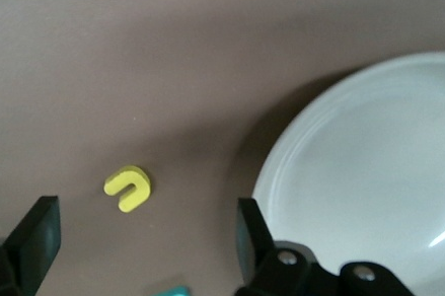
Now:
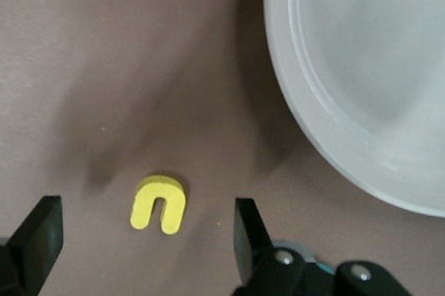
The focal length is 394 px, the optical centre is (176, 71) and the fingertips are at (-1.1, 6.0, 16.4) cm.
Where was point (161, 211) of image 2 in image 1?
[129, 192]
